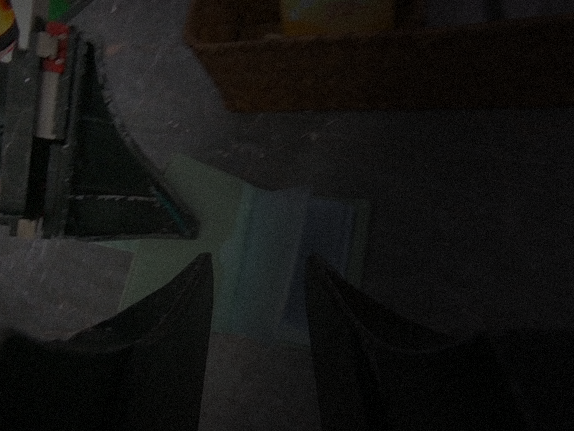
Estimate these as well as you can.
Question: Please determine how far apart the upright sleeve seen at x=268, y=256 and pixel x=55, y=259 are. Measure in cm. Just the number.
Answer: 20.7

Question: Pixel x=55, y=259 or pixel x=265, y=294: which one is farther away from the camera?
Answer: pixel x=55, y=259

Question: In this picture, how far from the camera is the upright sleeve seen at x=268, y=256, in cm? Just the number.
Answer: 24.2

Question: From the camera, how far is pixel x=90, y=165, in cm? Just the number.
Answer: 19.2

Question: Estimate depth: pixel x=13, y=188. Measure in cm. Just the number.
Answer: 16.0

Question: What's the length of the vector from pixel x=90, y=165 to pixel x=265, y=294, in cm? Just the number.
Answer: 12.2

